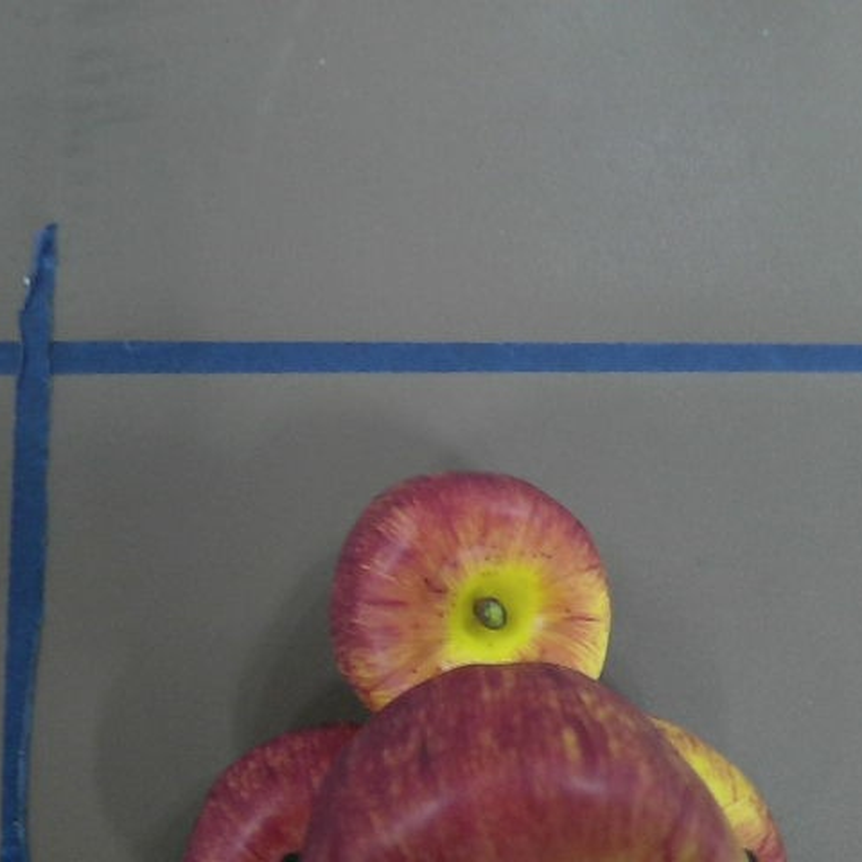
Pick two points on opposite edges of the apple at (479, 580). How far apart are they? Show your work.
True size: about 6.8 cm
Opposite edges: (331, 601), (601, 563)
Size in the image = sqrt((601 - 331)^2 + (601 - 563)^2) = 273 px
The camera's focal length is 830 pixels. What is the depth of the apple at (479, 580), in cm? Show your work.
Distance = focal length * true size / size in the image = 830 * 6.8 / 273 = 20.7 cm
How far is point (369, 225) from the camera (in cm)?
25.9
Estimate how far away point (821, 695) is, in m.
0.267
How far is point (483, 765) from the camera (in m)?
0.139
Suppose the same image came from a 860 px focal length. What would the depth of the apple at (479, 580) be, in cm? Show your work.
Distance = focal length * true size / size in the image = 860 * 6.8 / 273 = 21.4 cm
